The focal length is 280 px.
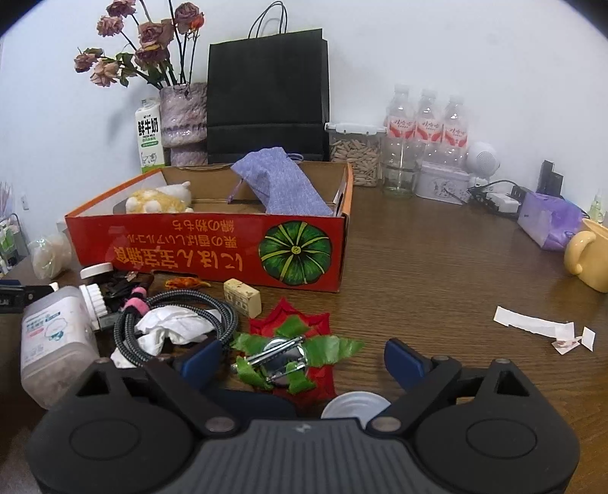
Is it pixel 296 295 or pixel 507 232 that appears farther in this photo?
pixel 507 232

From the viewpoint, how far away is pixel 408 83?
0.493 meters

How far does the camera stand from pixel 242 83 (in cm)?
47.2

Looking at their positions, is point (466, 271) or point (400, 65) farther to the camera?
point (400, 65)

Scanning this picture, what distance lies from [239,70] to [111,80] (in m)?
0.311

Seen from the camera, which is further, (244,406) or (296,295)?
(296,295)

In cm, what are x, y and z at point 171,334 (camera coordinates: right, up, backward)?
(-8.9, -4.1, -17.3)

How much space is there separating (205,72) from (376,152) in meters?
0.480

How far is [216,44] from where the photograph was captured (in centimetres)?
43.1

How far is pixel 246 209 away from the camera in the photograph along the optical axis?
1.379ft

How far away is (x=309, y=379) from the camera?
0.138 meters

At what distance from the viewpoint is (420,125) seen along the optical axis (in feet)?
1.639

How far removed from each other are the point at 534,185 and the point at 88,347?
0.879 meters

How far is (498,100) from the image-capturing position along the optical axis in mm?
449

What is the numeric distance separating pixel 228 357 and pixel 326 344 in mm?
79

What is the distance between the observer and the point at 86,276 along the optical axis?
0.236 meters

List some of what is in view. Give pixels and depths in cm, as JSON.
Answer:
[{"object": "red-green ornament", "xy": [293, 355], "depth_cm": 14.2}]

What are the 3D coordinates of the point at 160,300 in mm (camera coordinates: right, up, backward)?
(-116, -21, -208)
